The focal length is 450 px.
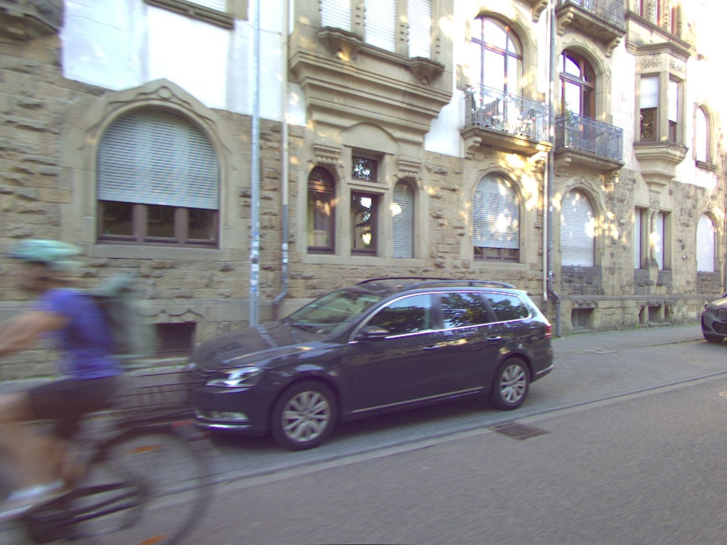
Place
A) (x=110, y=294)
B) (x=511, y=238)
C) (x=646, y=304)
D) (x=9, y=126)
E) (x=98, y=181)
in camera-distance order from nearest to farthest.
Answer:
(x=110, y=294) < (x=9, y=126) < (x=98, y=181) < (x=511, y=238) < (x=646, y=304)

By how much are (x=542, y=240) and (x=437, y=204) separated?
3511 millimetres

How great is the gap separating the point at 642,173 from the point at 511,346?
11.8 meters

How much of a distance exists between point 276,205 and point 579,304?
369 inches

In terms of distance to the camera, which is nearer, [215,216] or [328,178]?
[215,216]

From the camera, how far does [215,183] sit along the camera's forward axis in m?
7.65

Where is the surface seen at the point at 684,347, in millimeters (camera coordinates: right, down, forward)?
(7007, 1565, 9727)

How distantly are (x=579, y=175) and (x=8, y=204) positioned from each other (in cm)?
1256

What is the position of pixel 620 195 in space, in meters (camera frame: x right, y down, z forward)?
(7.74, -2.23, 13.45)

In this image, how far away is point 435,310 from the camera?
487 centimetres

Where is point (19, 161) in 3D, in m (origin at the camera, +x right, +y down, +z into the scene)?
(-4.56, -1.41, 5.94)

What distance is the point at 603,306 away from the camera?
506 inches

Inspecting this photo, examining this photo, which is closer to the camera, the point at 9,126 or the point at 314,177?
the point at 9,126

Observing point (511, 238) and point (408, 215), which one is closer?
point (408, 215)

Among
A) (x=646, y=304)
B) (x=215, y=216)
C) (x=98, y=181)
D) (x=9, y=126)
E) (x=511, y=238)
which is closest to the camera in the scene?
(x=9, y=126)

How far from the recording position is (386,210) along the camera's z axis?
29.8ft

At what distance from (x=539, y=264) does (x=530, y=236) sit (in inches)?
29.2

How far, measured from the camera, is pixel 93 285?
2285mm

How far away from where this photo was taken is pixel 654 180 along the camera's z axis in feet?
46.6

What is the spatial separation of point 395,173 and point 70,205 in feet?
18.8

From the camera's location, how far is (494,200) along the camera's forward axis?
11.0m

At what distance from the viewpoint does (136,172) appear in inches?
272

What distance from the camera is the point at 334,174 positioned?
28.2 feet
